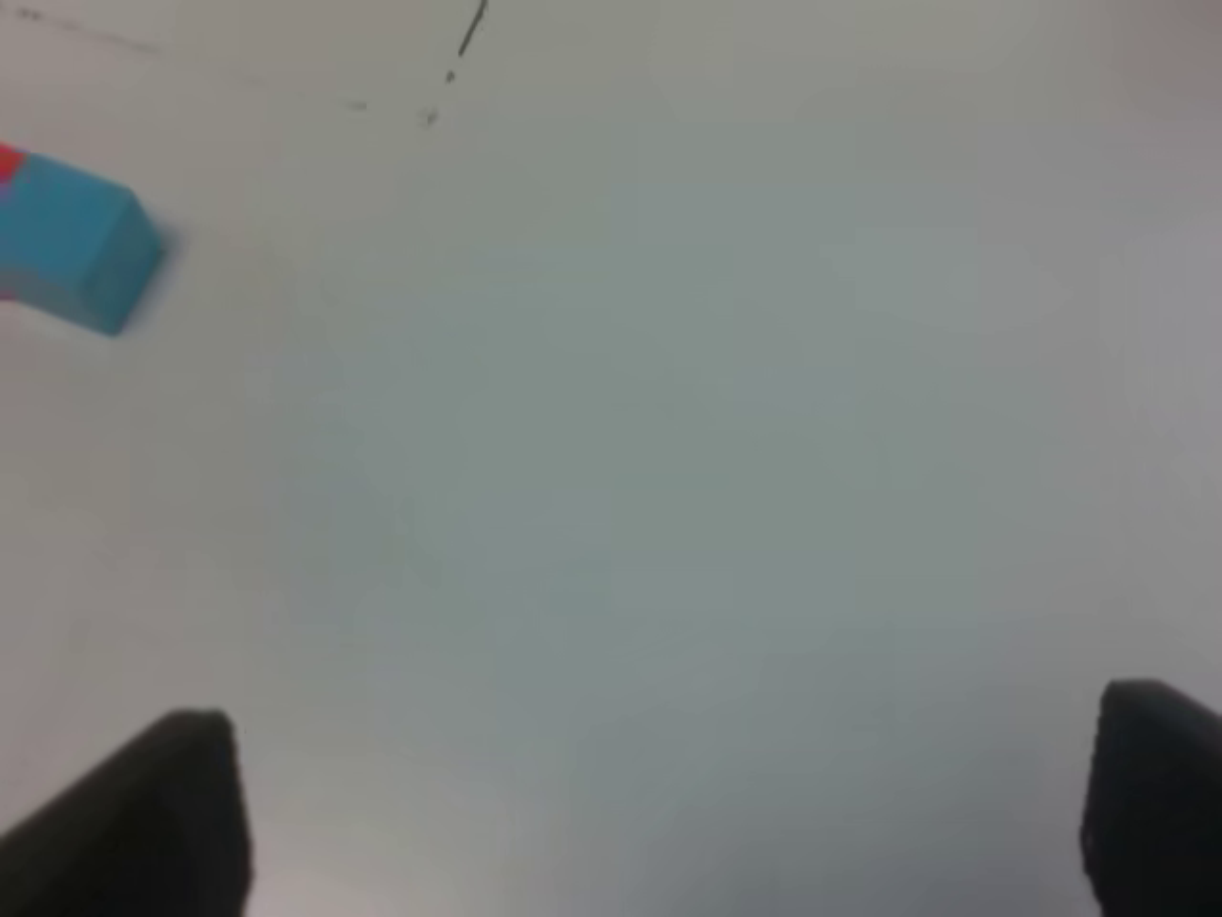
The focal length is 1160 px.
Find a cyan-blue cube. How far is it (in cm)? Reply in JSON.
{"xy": [73, 243], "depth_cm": 39.4}
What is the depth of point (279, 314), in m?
0.43
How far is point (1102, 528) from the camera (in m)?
0.43
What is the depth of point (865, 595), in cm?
41.1
